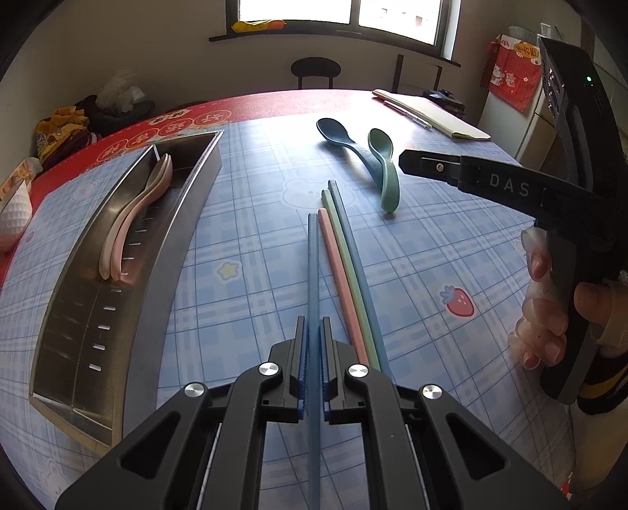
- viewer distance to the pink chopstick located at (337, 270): 15.7 cm.
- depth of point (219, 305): 14.4 cm.
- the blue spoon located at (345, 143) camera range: 25.5 cm.
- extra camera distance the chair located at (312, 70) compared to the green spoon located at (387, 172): 70.9 cm.
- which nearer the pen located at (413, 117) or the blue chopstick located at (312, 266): The blue chopstick.
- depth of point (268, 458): 9.1 cm.
